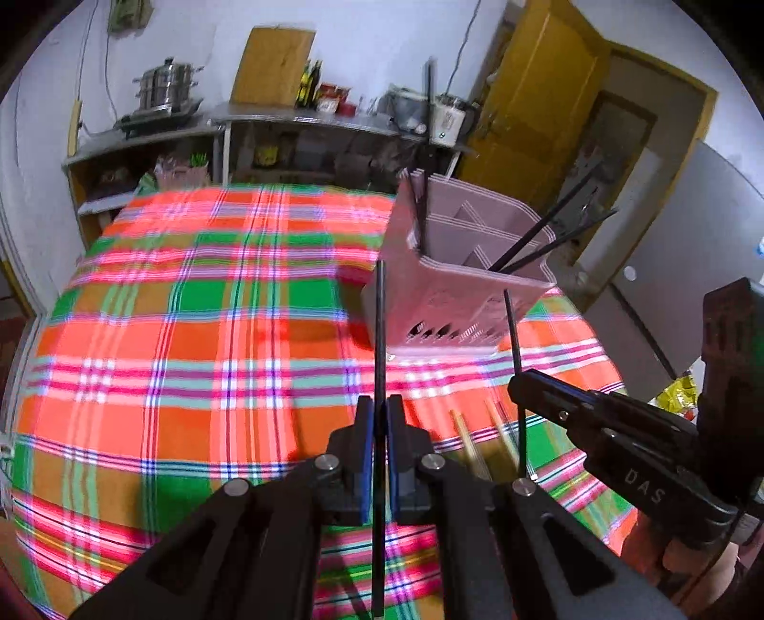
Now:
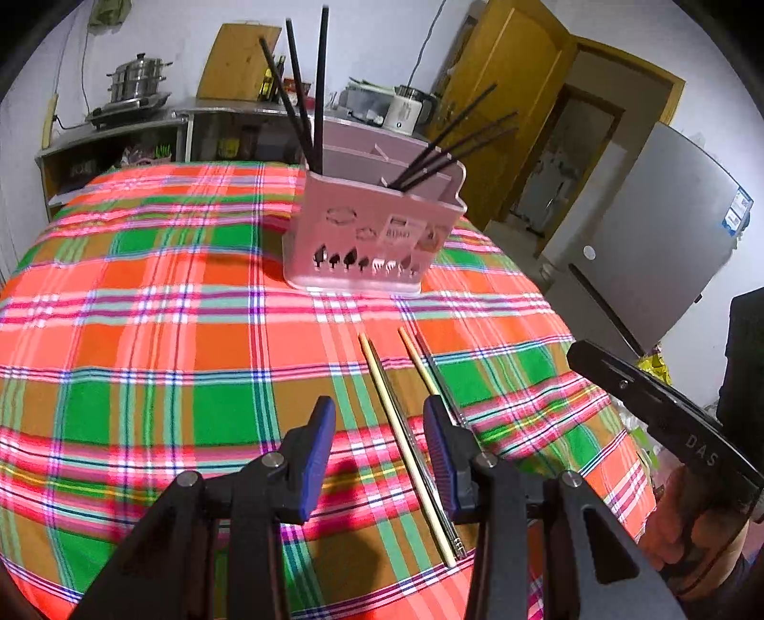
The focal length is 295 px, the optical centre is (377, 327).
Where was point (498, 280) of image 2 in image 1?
[560, 327]
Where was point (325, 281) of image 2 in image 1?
[415, 350]
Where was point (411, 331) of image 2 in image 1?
[494, 399]
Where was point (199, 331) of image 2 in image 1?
[298, 417]
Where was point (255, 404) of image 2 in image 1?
hidden
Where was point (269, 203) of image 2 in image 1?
[340, 248]
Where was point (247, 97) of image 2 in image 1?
[283, 102]
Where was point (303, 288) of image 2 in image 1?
[394, 359]
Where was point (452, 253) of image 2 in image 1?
hidden
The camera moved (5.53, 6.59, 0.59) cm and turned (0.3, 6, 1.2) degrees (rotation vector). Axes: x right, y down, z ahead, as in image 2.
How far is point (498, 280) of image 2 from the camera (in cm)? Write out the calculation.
Match in image 1: (560, 327)
Lens distortion: too large to triangulate
Estimated depth ≈ 39.6 cm
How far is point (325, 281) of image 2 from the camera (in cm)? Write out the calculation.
Match in image 1: (415, 350)
Lens distortion: small
Corrected for the turn = (415, 350) rotated by (-0.3, -6, -1.2) degrees = (384, 351)
Shift in y = 351 - 281 = 70 px
Pixels from centre = 351 - 327 = 24 px
Depth = (focal length · move down - pixels from centre · move ahead) / shift = (295 · 6.59 - 24 · 0.59) / 70 = (1944.05 - 14.16) / 70 = 1929.89 / 70 = 27.6 cm
